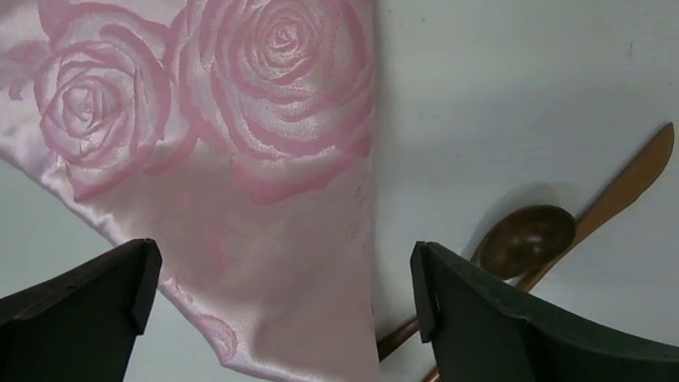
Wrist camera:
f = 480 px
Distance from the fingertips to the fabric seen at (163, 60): 139 millimeters.
